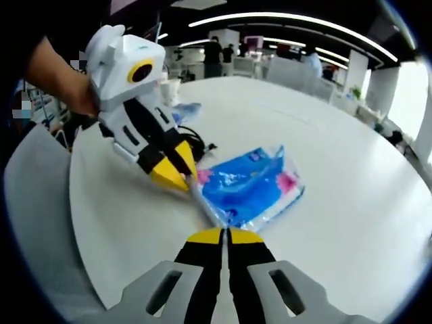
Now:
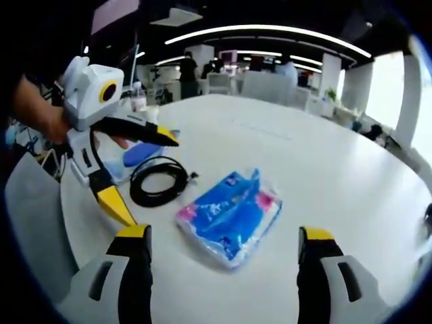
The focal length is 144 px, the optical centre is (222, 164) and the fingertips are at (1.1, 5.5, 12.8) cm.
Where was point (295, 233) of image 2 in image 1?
[312, 222]
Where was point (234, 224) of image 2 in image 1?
[246, 198]
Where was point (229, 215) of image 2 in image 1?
[242, 187]
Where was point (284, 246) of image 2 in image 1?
[299, 235]
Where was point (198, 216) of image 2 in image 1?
[210, 181]
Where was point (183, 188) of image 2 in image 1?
[199, 158]
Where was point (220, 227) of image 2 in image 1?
[230, 197]
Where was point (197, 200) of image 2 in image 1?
[213, 167]
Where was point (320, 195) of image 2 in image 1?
[341, 187]
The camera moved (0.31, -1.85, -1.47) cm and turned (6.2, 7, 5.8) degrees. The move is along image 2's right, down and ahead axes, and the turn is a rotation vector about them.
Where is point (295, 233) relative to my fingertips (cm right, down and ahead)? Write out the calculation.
In image 1: (312, 222)
Lens distortion: too large to triangulate
Depth by eye: about 16.9 cm
Right of the camera: about 10.5 cm
Down from the camera: about 9.8 cm
From the fingertips = (right, down, depth) - fingertips = (10.5, 9.8, 16.9) - (1.1, 5.5, 12.8) = (9.4, 4.3, 4.1) cm
Is that point where the fingertips would close? no
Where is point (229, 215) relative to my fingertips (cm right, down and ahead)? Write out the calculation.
In image 1: (242, 187)
Lens distortion: too large to triangulate
Depth by eye: about 16.0 cm
Right of the camera: about 0.8 cm
Down from the camera: about 5.9 cm
From the fingertips = (right, down, depth) - fingertips = (0.8, 5.9, 16.0) - (1.1, 5.5, 12.8) = (-0.3, 0.4, 3.2) cm
Is that point where the fingertips would close? no
